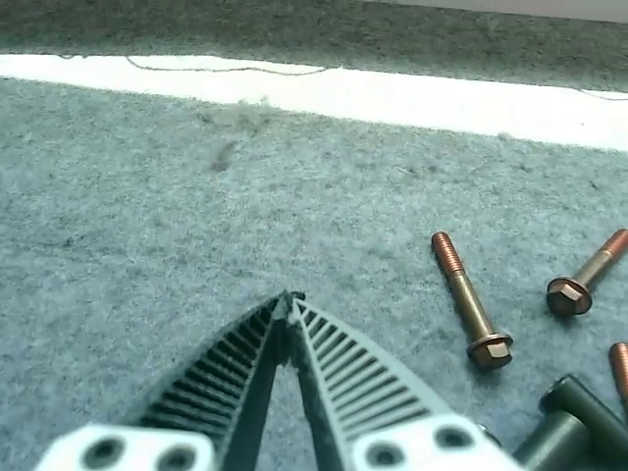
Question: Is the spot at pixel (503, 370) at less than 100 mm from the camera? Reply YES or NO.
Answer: NO

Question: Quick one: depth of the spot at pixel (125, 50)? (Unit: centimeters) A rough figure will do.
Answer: about 35 cm

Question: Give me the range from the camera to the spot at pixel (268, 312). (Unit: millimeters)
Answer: about 122 mm

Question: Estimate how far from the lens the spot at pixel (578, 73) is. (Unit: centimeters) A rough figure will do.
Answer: about 35 cm

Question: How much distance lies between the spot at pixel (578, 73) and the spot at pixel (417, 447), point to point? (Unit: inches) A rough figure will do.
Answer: about 15 in

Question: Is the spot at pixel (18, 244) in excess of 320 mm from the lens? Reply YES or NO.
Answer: NO

